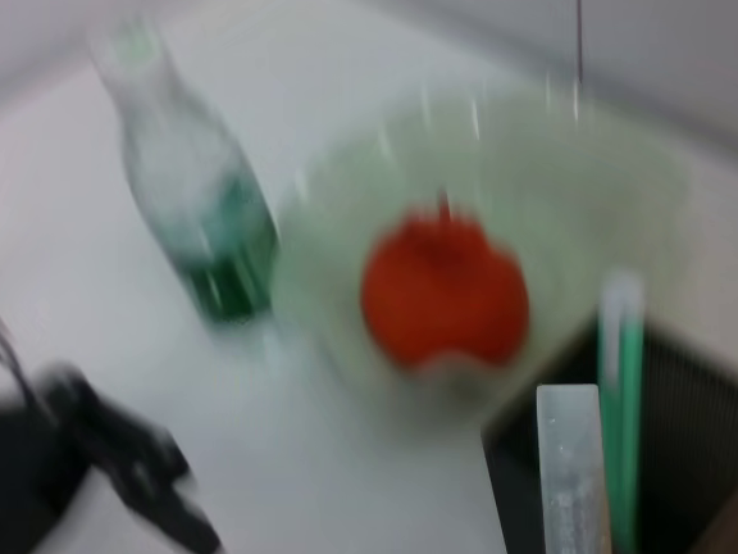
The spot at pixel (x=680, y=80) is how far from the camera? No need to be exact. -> 48 centimeters
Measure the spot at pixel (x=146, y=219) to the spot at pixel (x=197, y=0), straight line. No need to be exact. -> 47 centimeters
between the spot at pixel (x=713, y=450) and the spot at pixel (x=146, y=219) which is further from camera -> the spot at pixel (x=146, y=219)
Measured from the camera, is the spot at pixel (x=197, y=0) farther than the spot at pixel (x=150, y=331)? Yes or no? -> yes
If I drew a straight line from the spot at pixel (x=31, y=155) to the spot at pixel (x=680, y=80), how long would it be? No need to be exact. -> 51 centimeters
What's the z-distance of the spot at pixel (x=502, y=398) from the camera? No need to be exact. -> 40 centimeters
